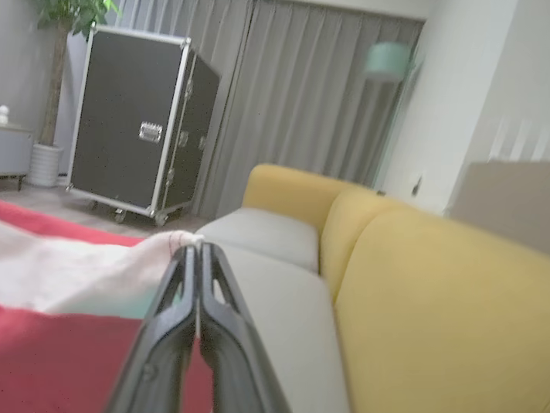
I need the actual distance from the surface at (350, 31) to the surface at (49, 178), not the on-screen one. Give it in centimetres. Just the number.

290.5

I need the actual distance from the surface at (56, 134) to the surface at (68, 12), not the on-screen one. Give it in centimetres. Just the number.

106.1

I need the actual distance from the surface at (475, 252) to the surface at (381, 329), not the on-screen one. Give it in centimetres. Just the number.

23.2

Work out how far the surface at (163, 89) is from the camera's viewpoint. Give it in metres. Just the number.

2.469

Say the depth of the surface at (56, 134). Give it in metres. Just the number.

3.283

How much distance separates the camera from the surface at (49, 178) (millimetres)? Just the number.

3046

